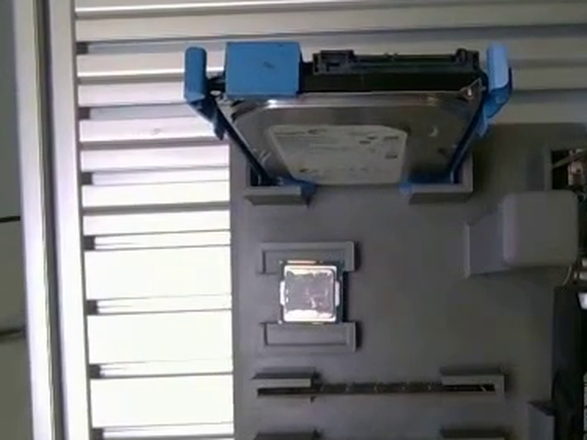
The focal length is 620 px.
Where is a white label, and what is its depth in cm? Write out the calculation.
Pixel: (337, 154)
Edge pixels: (279, 153), (404, 155)
Span in the image = √((404 − 279)² + (155 − 153)²) = 125 px
Physical span ≈ 5.9 cm
Distance from the camera = focal length × physical span / span in the image = 620 × 5.9 / 125 = 29.3 cm
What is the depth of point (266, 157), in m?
0.294
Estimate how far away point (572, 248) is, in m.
0.234
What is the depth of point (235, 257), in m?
0.367
